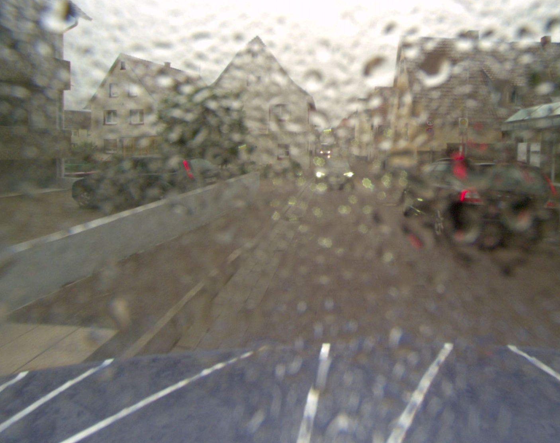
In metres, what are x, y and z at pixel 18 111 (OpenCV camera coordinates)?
(-10.41, -4.57, 15.67)

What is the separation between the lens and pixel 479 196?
5054 millimetres

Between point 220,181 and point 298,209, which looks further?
point 298,209

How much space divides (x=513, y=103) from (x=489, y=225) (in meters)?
22.4

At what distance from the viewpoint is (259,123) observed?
25974mm

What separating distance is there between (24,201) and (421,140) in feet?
66.4

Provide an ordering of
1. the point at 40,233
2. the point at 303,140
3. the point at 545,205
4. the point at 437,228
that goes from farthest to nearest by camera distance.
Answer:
the point at 303,140, the point at 40,233, the point at 437,228, the point at 545,205

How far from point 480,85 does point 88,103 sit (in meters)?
35.4

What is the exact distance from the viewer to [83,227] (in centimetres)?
917

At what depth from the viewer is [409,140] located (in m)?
24.0

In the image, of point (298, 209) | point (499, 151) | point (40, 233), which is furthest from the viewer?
point (499, 151)

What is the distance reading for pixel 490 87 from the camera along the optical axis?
73.0 feet

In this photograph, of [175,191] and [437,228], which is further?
[175,191]

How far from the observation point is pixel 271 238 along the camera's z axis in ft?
24.6

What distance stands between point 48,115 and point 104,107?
22455 millimetres

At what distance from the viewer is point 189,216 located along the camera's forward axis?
6879 mm

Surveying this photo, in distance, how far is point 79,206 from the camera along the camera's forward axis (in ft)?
35.9

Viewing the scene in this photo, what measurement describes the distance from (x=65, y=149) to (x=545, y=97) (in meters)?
27.9

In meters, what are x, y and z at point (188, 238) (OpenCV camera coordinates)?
(-1.55, 0.26, 6.78)

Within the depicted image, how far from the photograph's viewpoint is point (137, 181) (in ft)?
32.5

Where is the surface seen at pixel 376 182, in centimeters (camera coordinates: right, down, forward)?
(579, -228, 2070)

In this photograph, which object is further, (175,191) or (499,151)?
(499,151)

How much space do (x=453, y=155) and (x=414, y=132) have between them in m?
3.74
